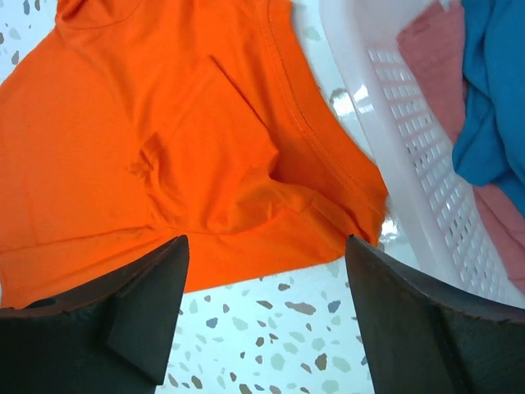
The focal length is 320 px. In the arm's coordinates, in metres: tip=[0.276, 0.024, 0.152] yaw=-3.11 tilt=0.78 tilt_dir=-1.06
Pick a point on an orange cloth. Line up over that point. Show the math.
Orange cloth: pixel (161, 119)
Spot straight below the gripper: (335, 193)
Offset right in the picture ≈ -0.176 m
Offset up in the picture ≈ 0.064 m
Picture right, in the arm's axes = (cos(yaw), sin(yaw)) = (cos(-3.11), sin(-3.11)) = (-1.000, -0.032)
Picture up, in the arm's axes = (-sin(yaw), cos(yaw)) = (0.032, -1.000)
Move = offset right × picture right + offset up × picture up = -0.176 × (-1.000, -0.032) + 0.064 × (0.032, -1.000) = (0.178, -0.058) m
Target = tip + move = (0.276, 0.024) + (0.178, -0.058) = (0.454, -0.034) m
Length of the move = √(0.178² + (-0.058)²) = 0.187 m
Lined up to begin with (within 0.02 m)? 0.187 ≥ 0.02, so no
